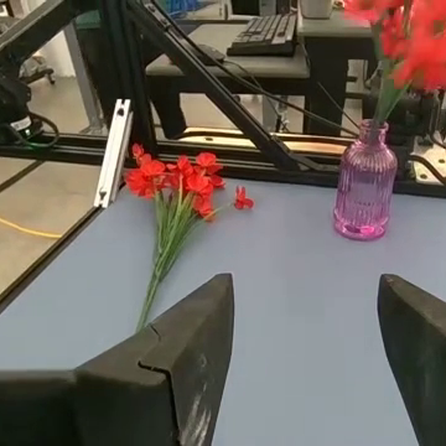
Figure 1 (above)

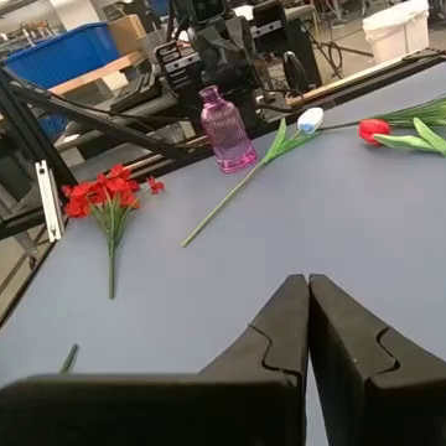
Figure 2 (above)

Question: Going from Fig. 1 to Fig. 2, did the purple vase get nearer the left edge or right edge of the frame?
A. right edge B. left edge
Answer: B.

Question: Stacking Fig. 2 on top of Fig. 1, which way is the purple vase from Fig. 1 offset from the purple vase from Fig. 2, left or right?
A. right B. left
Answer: A.

